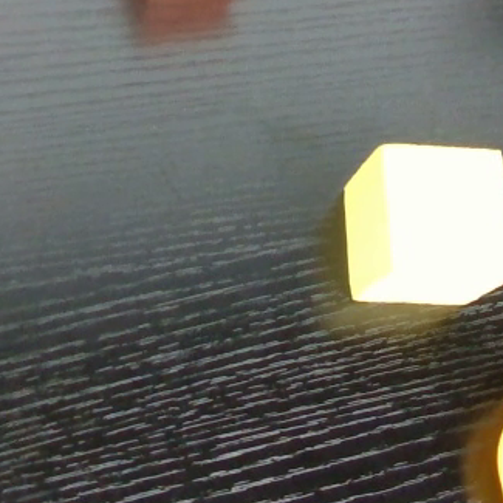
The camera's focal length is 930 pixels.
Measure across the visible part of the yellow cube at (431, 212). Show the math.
True span: about 4.8 cm
Edge pixels: (431, 146), (431, 304)
Span in the image = 304 - 146 = 158 px
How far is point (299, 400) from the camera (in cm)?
26.5
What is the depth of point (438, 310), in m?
0.284
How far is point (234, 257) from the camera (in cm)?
28.0
